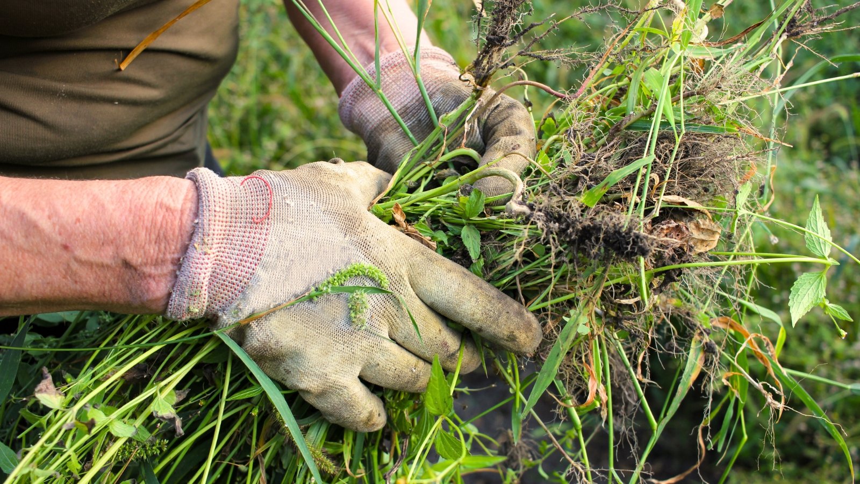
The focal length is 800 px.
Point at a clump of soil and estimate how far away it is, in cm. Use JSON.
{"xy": [593, 233], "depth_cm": 43.7}
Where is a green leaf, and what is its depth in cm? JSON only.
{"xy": [556, 356], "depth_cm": 46.2}
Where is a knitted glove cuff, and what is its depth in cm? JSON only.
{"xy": [223, 244], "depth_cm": 46.3}
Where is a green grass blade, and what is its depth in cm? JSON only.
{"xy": [814, 409], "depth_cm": 50.7}
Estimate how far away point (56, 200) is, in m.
0.46
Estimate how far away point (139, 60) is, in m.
0.56
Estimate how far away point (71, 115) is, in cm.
54.0
